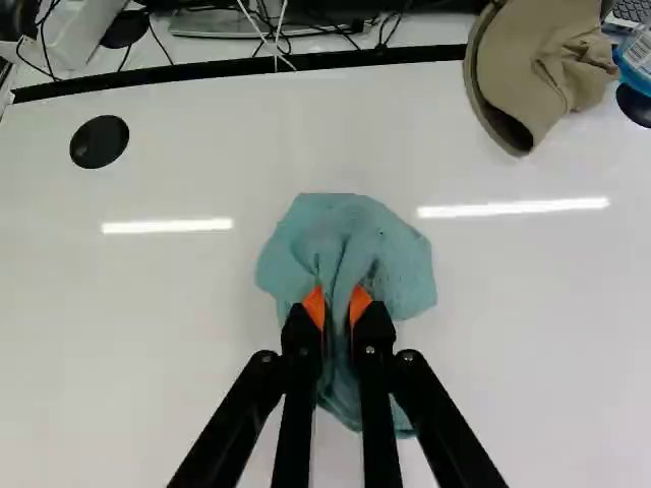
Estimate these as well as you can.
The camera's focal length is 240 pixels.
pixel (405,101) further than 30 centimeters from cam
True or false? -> True.
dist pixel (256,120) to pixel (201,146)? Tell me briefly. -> Going straight from pixel (256,120) to pixel (201,146) covers 8.5 centimeters.
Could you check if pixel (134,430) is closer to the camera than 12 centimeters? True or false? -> False.
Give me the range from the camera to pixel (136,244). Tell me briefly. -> The picture puts pixel (136,244) at a depth of 30.3 centimeters.
